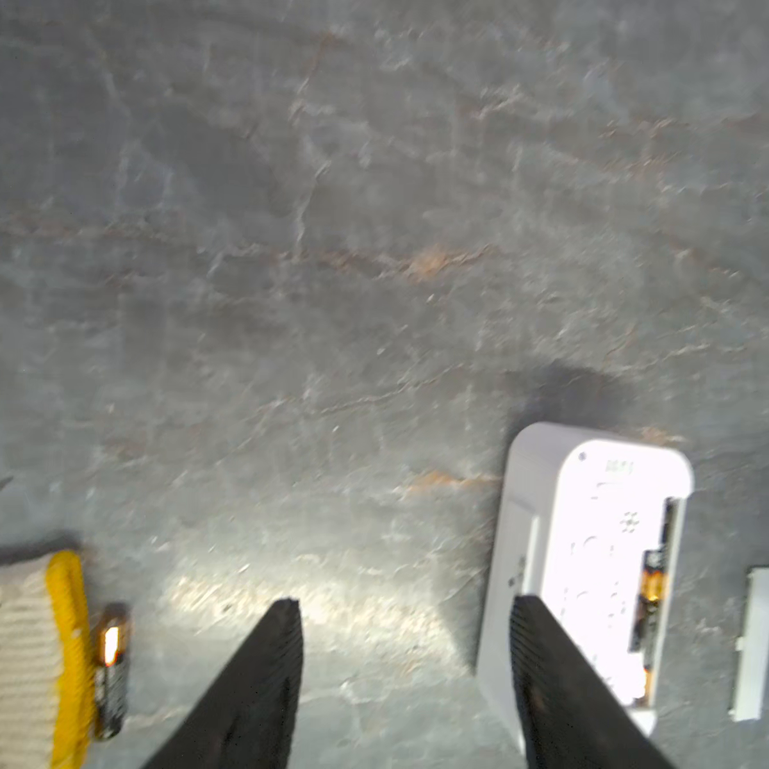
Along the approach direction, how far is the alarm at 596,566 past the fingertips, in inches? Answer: 2.8
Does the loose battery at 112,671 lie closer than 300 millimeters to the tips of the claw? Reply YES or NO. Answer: YES
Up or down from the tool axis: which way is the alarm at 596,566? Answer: down
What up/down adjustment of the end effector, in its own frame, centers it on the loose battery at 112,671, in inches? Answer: 3.4 down
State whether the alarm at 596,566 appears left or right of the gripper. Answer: right
